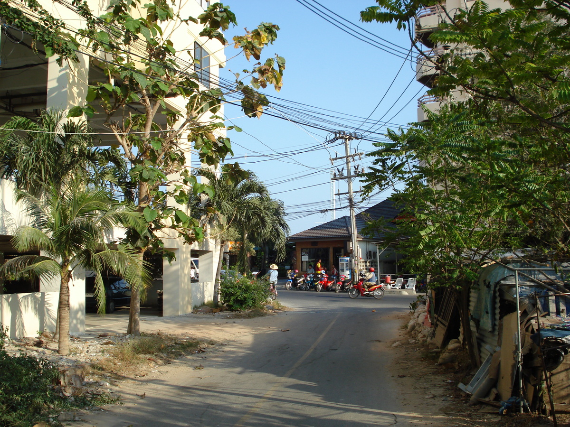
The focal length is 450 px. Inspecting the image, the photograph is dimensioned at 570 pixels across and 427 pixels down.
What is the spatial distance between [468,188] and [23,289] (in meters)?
16.4

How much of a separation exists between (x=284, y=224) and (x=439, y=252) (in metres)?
18.1

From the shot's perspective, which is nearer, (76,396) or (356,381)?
(76,396)

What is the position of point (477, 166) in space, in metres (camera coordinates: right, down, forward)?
(2.85, -0.70, 6.70)

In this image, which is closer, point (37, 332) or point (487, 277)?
point (487, 277)

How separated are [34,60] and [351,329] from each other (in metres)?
12.8

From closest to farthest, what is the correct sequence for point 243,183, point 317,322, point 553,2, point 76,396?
point 553,2 < point 76,396 < point 317,322 < point 243,183

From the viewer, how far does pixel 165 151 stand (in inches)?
464

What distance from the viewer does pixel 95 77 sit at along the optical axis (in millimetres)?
14641

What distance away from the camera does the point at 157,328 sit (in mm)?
13641

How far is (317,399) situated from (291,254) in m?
44.8

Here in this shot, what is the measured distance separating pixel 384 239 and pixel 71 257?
6.65 meters

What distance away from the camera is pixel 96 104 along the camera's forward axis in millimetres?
16297

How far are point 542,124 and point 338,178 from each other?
2579 centimetres

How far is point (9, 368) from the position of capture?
574 cm

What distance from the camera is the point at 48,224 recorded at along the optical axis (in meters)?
8.62

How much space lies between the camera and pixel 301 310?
2041 cm

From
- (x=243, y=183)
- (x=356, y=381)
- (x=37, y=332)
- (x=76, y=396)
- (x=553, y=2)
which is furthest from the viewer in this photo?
(x=243, y=183)

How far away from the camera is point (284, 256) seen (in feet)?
83.6

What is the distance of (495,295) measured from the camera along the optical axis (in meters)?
7.40

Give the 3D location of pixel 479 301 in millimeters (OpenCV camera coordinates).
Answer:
(3562, 1605, 8273)

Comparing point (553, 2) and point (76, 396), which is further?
point (76, 396)

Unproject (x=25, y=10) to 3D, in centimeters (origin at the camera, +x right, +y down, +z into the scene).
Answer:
(-576, -450, 1002)
